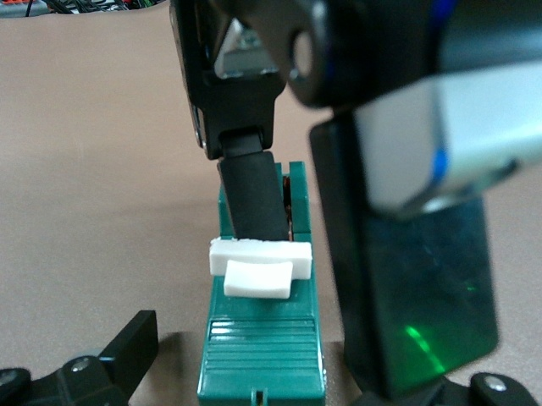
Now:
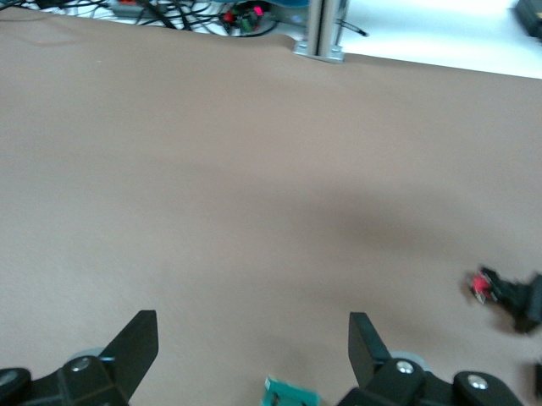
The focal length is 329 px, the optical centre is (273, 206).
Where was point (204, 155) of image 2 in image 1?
[119, 74]
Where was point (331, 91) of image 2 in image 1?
hidden
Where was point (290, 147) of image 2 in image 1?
hidden
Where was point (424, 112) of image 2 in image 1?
hidden
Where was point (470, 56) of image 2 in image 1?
out of view
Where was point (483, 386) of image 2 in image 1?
on the gripper
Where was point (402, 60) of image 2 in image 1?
out of view
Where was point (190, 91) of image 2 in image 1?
[95, 43]
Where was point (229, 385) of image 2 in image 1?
[189, 225]
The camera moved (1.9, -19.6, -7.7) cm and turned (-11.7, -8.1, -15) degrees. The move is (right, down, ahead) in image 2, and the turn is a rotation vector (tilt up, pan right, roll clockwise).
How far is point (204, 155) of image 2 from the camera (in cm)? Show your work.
Same point in image 1: (119, 74)
Lens distortion: small
With the camera's turn undone = (119, 74) rotated by (11.7, 8.1, 15) degrees = (208, -36)
Parallax in y = -36 - 155 = -191 px
Pixels from centre = -36 - 206 = -242 px
Depth = (focal length * move down - pixels from centre * move ahead) / parallax = (329 * (-19.6) - (-242) * (-7.7)) / (-191) = (-6448.4 - 1863.4) / (-191) = -8311.8 / (-191) = 43.5 cm
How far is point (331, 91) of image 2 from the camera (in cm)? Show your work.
Same point in image 1: hidden, so can't triangulate
Depth by eye: about 50.6 cm
